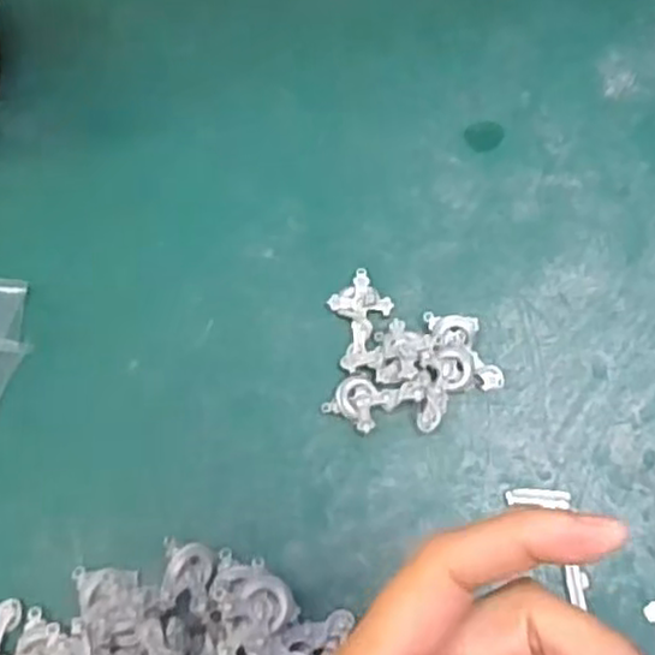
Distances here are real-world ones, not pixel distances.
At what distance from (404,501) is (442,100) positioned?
246 mm

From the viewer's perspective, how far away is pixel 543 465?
1.325ft

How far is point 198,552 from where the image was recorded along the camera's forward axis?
0.382 m

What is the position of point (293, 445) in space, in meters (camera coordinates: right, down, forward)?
(-0.017, 0.057, 0.413)

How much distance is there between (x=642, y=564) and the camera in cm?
38.5

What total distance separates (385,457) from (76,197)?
232 mm

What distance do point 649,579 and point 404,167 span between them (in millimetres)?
252

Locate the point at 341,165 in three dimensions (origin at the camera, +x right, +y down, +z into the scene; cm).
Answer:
(0.9, -9.9, 47.5)

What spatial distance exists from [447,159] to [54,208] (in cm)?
23.3

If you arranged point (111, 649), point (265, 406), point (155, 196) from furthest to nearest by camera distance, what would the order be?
point (155, 196)
point (265, 406)
point (111, 649)

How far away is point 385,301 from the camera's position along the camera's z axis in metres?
0.432

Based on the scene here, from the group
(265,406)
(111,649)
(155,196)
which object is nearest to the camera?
(111,649)

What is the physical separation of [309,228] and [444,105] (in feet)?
0.400

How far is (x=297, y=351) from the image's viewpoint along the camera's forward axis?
0.430 metres

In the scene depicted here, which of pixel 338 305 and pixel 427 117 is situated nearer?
pixel 338 305

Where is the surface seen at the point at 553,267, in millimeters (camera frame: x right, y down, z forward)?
(127, -35, 447)

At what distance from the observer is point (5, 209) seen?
46.4 centimetres

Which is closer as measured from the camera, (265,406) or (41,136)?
(265,406)

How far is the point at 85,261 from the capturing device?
1.472ft

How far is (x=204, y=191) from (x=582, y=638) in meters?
0.343

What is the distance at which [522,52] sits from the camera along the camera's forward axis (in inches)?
19.90

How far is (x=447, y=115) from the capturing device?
0.486 metres

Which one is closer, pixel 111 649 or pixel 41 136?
pixel 111 649
